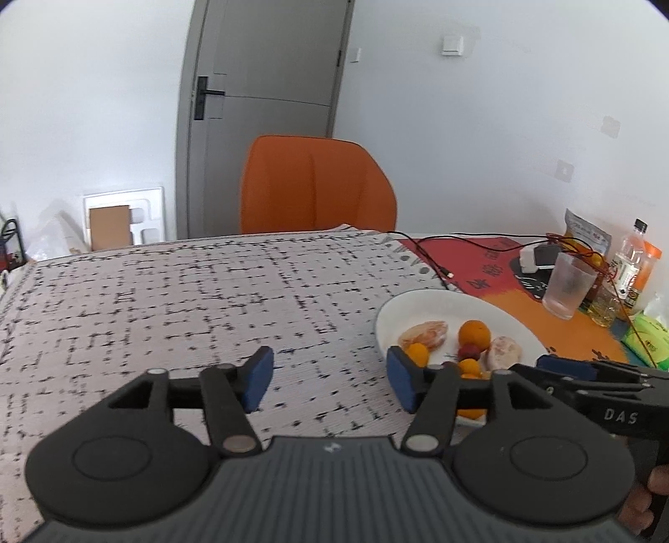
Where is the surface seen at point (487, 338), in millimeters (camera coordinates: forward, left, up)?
(306, -170, -66)

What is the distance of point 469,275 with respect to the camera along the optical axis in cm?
53.0

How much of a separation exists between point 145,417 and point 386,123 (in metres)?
1.453

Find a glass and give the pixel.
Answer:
(567, 286)

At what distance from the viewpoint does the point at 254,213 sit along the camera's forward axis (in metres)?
0.667

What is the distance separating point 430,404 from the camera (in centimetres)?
7.6

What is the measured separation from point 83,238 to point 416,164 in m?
1.676

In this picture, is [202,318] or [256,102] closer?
[202,318]

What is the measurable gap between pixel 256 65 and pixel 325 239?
4.364 feet

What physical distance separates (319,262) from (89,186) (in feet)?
4.963

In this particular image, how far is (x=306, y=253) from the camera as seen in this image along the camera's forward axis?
0.476 meters

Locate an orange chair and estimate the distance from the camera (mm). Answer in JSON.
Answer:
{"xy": [317, 186], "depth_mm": 833}

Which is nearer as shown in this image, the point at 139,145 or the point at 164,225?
the point at 139,145

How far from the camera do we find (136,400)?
0.077 m

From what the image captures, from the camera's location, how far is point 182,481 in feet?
0.145

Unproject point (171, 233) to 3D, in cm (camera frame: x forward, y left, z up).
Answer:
(153.9, 88.2, 24.9)

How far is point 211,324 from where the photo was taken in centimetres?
30.3

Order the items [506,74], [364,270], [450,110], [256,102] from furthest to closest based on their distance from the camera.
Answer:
[256,102]
[450,110]
[506,74]
[364,270]

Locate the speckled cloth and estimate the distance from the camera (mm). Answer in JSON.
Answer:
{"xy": [167, 301], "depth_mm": 323}

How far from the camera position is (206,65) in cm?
118.2
